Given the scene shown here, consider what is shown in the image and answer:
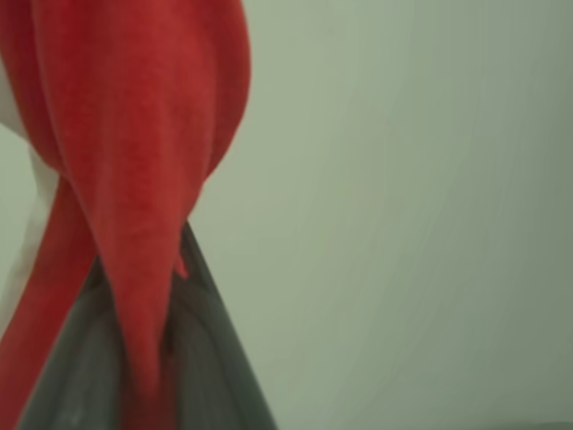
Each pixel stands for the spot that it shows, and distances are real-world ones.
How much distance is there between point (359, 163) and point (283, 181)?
0.308ft

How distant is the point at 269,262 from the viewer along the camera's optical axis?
51.0cm

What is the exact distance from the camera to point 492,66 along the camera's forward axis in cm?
59.8

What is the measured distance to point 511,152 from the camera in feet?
2.152

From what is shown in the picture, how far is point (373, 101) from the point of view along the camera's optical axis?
1.720 feet

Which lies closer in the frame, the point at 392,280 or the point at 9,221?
the point at 9,221

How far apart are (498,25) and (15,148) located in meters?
0.543

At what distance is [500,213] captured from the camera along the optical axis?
67.6 cm

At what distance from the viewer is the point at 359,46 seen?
496 millimetres

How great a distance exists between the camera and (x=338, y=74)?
494 millimetres

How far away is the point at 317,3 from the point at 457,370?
539 millimetres

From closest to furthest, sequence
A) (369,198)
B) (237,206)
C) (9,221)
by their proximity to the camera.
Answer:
(9,221) < (237,206) < (369,198)

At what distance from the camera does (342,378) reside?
614 mm

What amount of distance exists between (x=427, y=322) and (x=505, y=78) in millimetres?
315

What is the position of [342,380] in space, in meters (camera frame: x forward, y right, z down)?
(0.614, 0.067, 0.209)

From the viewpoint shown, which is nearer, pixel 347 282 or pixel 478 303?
pixel 347 282

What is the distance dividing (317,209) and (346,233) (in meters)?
0.051

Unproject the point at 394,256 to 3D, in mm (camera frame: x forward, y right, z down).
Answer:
(599, 124, 50)

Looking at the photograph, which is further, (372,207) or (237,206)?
(372,207)

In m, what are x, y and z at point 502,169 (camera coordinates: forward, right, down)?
(0.656, 0.264, -0.057)

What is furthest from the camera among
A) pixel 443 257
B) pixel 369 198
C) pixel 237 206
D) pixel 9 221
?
pixel 443 257

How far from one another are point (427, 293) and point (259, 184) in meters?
0.294

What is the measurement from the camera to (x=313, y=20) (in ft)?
1.538
